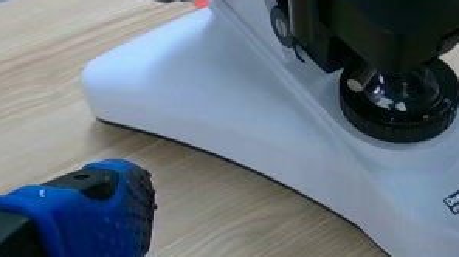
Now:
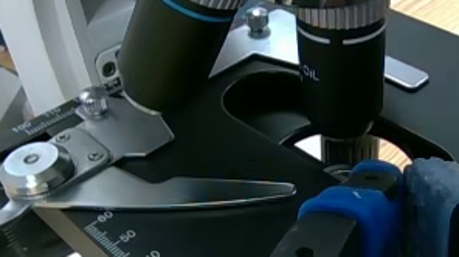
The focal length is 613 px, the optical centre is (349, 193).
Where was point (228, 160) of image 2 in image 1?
out of view
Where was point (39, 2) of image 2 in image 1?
out of view
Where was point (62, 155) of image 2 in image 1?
out of view
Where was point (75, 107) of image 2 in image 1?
out of view
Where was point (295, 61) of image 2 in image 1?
out of view
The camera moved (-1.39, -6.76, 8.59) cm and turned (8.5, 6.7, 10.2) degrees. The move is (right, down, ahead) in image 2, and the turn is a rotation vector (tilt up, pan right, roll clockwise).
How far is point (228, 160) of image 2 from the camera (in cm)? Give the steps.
Match in image 1: out of view, so can't triangulate
Depth: about 16.7 cm
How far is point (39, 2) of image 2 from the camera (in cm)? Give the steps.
Match in image 1: out of view, so can't triangulate
Depth: about 18.5 cm
